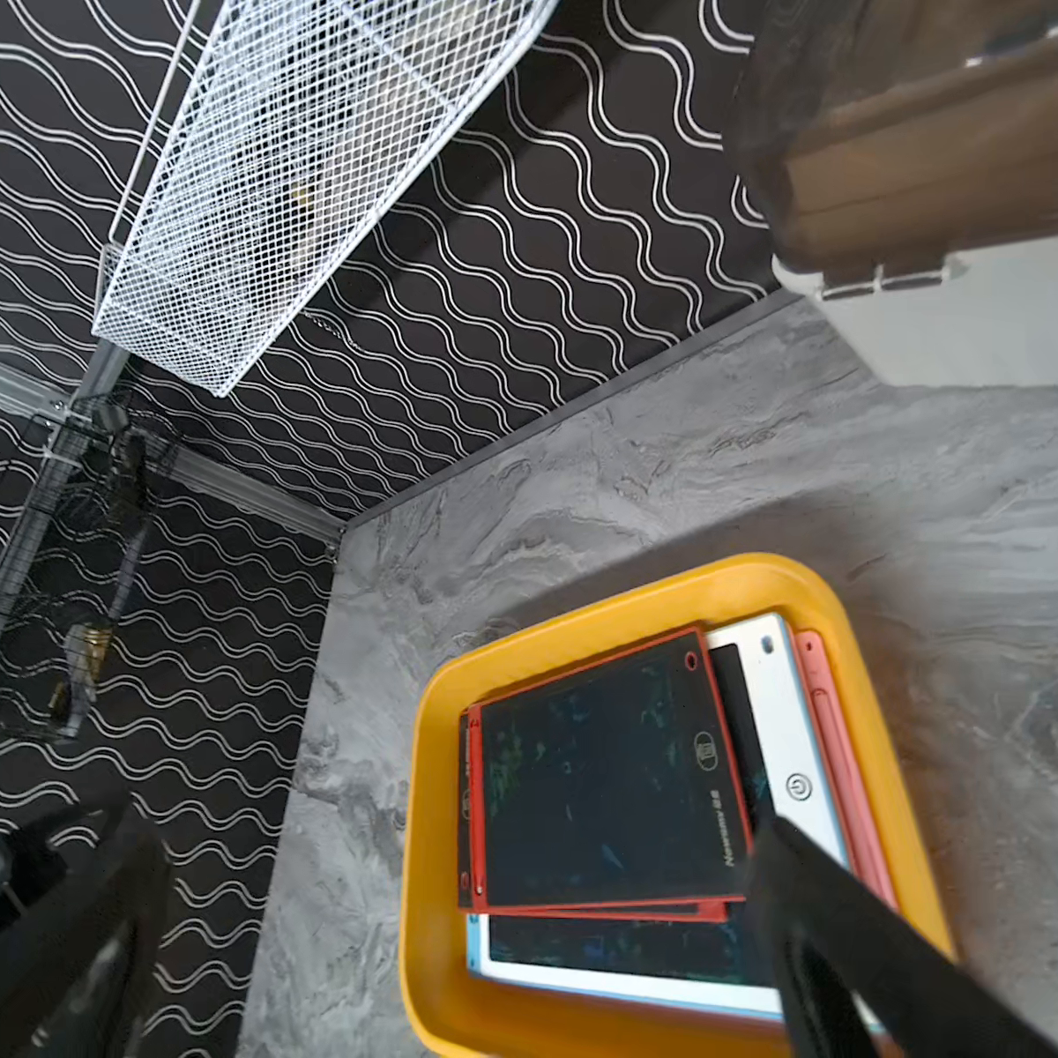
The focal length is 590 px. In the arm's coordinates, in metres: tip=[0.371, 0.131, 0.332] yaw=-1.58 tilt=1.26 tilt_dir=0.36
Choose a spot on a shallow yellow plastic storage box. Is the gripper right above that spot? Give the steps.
Shallow yellow plastic storage box: at (468, 1016)
Going straight down, the gripper lands at: (1006, 945)
Error right in the picture ≈ -0.334 m
Error up in the picture ≈ -0.033 m
Picture right, in the arm's axes = (cos(yaw), sin(yaw)) = (cos(-1.58), sin(-1.58)) = (-0.009, -1.000)
Picture up, in the arm's axes = (-sin(yaw), cos(yaw)) = (1.000, -0.009)
Move = error right · picture right + error up · picture up = -0.334 · (-0.009, -1.000) + (-0.033) · (1.000, -0.009) = (-0.030, 0.334) m
New position = tip + move = (0.371, 0.131) + (-0.030, 0.334) = (0.341, 0.465) m
Distance to move = √((-0.030)² + 0.334²) = 0.335 m
Lined up (within 0.02 m)? 0.335 ≥ 0.02, so no
